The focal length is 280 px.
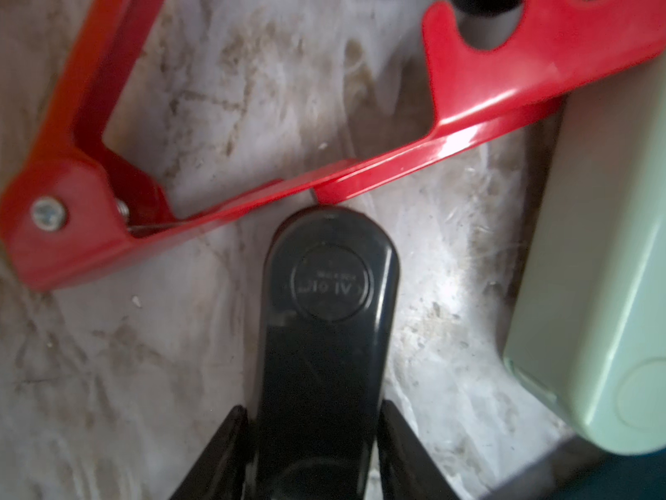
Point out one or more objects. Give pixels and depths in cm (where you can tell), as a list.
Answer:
- black pruning pliers [328, 324]
- open red pliers [95, 243]: 5.6 cm

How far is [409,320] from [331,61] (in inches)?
2.93

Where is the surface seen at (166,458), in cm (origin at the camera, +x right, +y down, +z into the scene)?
(-6.1, 7.1, 9.4)

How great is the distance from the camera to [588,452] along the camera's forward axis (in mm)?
103

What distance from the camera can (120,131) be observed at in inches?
3.02

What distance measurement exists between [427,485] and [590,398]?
43mm

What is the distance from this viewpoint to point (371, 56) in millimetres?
79

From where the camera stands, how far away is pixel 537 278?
3.30 inches

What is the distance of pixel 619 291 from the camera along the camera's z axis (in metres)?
0.07

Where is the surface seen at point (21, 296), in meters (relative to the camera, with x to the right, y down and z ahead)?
(-0.104, 0.015, 0.083)

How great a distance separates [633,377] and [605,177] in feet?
0.14

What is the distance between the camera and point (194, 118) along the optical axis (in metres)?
0.08

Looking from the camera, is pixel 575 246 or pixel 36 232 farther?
pixel 575 246

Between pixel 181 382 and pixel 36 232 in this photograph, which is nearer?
pixel 36 232

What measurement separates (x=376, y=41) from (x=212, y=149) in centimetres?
5.3

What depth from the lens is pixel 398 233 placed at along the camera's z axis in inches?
3.43

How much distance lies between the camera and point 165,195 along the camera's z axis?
79 millimetres
